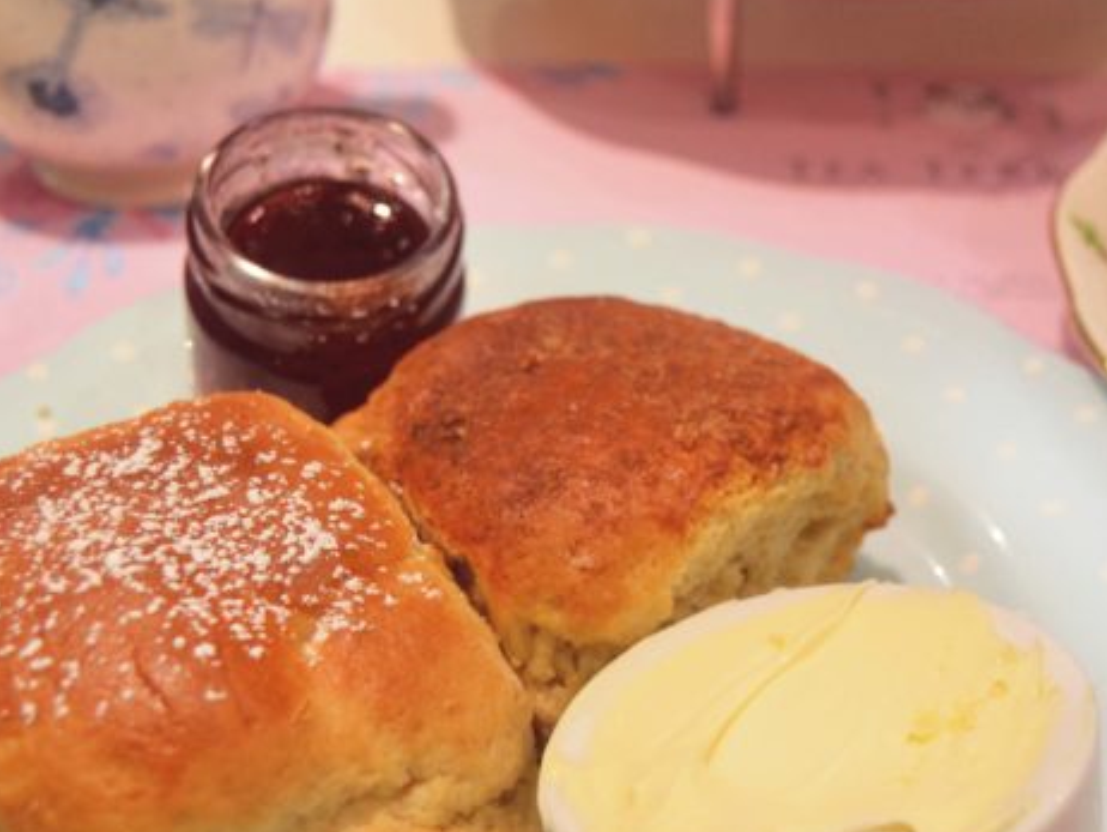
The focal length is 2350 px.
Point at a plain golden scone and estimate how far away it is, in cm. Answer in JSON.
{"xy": [212, 713], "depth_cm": 26.9}
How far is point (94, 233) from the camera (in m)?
0.411
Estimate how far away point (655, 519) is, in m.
0.298
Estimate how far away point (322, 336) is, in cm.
34.0
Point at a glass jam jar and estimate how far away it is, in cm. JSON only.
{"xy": [319, 255], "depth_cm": 35.6}
